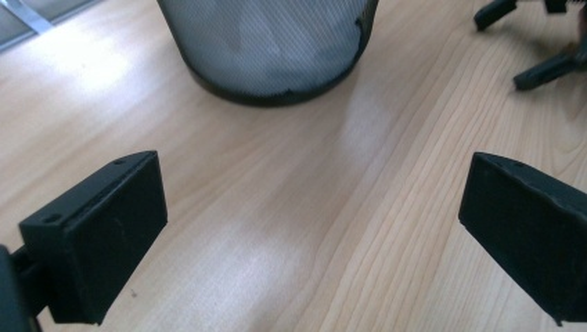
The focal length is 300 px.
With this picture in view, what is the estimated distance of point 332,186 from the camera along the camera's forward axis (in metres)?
0.237

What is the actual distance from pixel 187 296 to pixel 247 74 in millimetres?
173

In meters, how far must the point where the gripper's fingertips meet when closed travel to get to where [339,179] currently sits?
0.132

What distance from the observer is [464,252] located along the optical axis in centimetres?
21.2

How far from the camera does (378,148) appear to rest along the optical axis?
25.6cm

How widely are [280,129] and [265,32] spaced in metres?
0.082

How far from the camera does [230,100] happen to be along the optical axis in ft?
0.921

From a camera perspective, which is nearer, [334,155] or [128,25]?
[334,155]

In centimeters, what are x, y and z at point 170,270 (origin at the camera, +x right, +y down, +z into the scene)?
(-8.3, 7.1, 20.3)

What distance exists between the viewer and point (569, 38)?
0.338m

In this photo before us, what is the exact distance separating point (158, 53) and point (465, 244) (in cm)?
33.3

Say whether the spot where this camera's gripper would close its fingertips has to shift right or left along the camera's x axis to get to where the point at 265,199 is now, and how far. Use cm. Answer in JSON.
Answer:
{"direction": "left", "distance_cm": 3.2}

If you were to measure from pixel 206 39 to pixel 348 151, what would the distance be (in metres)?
0.143

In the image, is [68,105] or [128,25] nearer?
[68,105]

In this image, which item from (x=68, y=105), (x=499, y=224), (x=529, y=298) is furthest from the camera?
(x=68, y=105)

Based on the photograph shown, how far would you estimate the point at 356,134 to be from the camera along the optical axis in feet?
0.863

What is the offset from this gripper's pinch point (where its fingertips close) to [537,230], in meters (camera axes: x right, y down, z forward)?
(0.045, 0.012, -0.045)

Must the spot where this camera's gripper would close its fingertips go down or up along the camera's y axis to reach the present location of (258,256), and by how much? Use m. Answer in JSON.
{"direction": "down", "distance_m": 0.061}

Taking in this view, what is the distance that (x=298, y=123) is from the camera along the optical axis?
269mm

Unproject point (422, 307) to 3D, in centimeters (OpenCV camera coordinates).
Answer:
(8.4, 9.2, 19.3)

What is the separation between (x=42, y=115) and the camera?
269 mm

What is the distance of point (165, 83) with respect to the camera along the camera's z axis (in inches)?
11.45

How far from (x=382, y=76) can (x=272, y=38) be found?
134 millimetres

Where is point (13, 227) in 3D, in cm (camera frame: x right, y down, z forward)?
(-20.2, 4.4, 21.5)

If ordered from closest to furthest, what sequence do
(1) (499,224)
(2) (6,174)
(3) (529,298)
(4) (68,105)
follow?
(1) (499,224), (3) (529,298), (2) (6,174), (4) (68,105)

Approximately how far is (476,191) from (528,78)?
264mm

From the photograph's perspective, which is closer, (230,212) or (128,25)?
(230,212)
